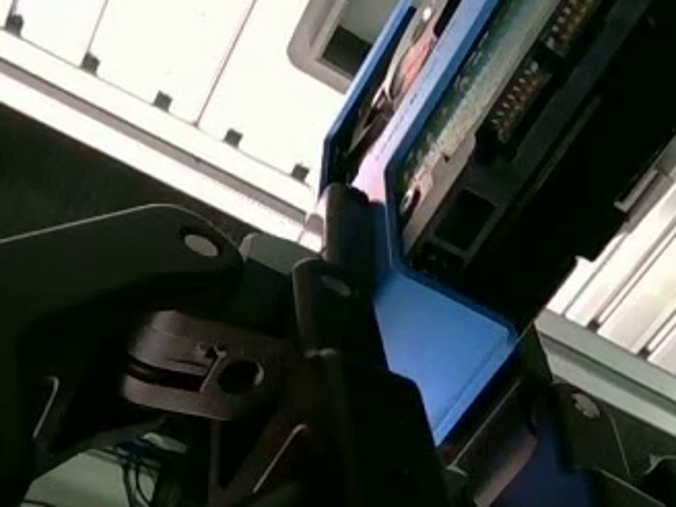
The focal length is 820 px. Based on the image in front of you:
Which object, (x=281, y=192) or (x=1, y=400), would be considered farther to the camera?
(x=281, y=192)

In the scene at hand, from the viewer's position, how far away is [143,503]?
1.405 meters

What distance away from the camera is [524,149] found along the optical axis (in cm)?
12.2

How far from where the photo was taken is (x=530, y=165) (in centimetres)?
12.3

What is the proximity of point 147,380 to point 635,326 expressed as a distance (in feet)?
1.398

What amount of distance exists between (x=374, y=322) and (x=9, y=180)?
1.302 metres

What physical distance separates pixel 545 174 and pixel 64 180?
1.266 meters

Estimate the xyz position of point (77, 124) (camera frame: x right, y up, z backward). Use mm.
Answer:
(-136, 66, -436)

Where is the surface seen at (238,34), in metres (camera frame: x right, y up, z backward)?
(-0.049, 0.108, -0.416)

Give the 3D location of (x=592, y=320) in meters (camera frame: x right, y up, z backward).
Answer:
(0.152, -0.040, -0.483)

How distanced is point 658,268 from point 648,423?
11.4 cm

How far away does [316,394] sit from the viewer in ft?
0.308

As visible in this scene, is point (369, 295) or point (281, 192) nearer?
point (369, 295)

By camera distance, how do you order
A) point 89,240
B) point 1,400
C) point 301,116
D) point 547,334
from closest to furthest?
point 1,400 < point 89,240 < point 301,116 < point 547,334

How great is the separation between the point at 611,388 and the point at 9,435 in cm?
47.9

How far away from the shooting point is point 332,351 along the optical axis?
0.099 m

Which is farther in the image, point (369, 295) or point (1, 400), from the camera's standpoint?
point (369, 295)

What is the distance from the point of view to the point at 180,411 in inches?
4.43

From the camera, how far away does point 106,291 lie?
9.6 centimetres

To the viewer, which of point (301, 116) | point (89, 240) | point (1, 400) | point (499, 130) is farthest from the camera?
point (301, 116)

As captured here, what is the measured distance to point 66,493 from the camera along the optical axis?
1.414 meters

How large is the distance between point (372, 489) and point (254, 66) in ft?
1.200

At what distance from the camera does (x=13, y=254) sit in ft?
0.312
